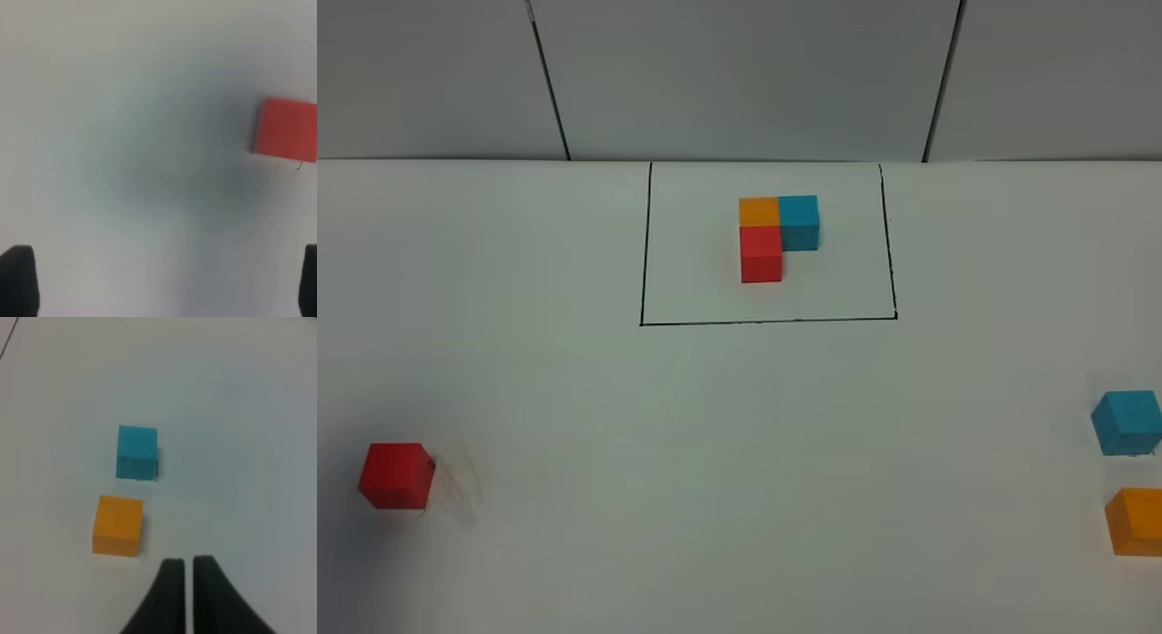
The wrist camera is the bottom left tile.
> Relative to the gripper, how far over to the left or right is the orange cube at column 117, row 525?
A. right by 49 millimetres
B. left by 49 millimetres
B. left by 49 millimetres
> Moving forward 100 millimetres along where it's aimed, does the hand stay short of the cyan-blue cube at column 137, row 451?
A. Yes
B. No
A. Yes
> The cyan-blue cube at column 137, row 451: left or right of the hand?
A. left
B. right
A. left
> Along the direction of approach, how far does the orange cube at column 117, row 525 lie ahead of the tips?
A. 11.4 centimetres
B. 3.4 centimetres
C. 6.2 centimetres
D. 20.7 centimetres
D. 20.7 centimetres
